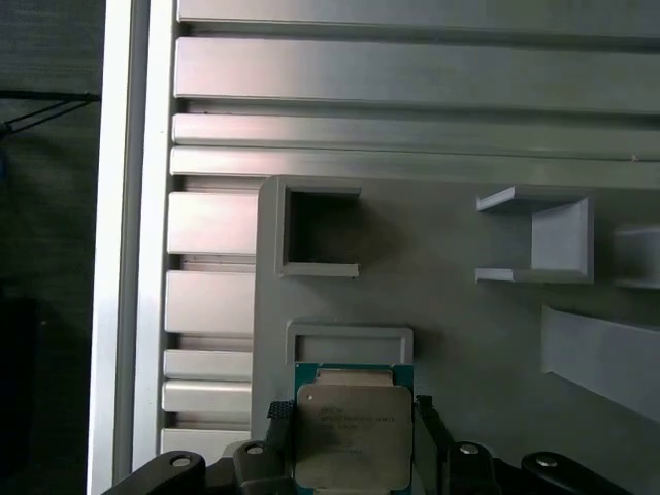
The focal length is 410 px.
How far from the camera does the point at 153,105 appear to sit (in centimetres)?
20.9

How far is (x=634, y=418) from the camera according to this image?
0.200 m

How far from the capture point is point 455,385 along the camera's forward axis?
0.653 ft

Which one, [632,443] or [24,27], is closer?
[632,443]

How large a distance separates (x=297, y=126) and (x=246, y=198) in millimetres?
45

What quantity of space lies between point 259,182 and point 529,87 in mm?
147

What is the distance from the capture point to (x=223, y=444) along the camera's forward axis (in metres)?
0.203

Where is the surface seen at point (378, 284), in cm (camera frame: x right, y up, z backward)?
(2.5, -1.6, -20.0)

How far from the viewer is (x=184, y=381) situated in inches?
8.16

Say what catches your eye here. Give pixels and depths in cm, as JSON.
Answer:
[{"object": "grey fixture plate", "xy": [464, 329], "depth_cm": 20.0}, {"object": "cpu", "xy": [351, 433], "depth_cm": 14.7}]

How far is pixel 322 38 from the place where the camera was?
21.2cm

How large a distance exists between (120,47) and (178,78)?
0.035 m

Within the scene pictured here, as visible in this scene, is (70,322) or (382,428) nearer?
(382,428)

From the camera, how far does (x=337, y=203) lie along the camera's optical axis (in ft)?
0.648

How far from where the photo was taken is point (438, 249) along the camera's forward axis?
0.200m

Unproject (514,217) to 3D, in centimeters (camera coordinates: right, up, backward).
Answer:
(9.2, 1.7, -20.1)

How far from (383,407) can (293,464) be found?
0.124ft

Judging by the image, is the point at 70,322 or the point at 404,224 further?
the point at 70,322
